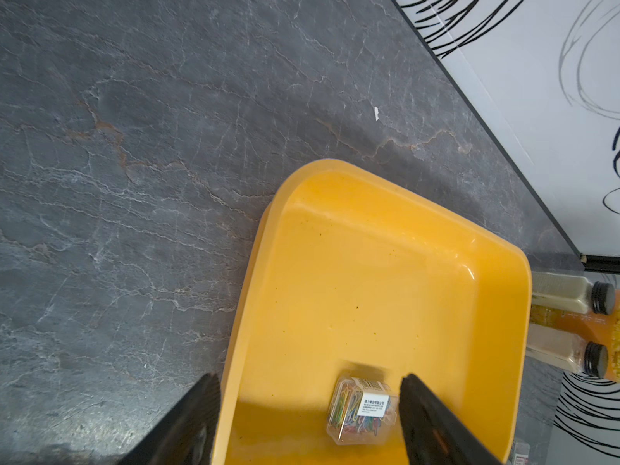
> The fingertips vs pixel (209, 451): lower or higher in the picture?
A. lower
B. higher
B
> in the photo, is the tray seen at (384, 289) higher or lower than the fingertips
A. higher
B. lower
A
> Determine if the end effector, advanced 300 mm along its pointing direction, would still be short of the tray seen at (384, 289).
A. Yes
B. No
B
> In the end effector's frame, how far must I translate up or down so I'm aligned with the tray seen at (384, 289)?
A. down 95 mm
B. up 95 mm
A
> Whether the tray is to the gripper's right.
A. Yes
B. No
A
